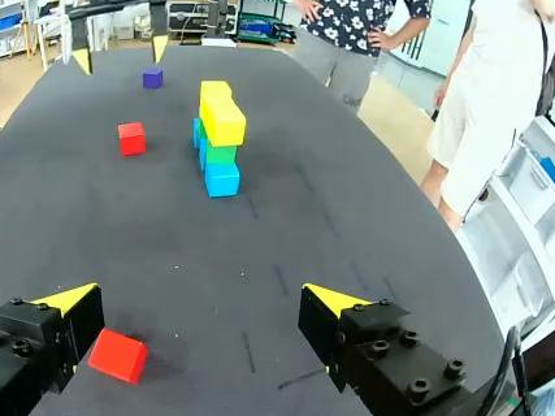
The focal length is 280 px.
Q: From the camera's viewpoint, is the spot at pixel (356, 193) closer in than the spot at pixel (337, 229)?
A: No.
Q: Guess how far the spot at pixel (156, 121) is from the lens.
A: Approximately 0.366 m.
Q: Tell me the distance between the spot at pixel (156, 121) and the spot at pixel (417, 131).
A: They're about 2.806 m apart.
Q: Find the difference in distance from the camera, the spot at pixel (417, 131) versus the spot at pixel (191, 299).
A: 2.320 m more distance.
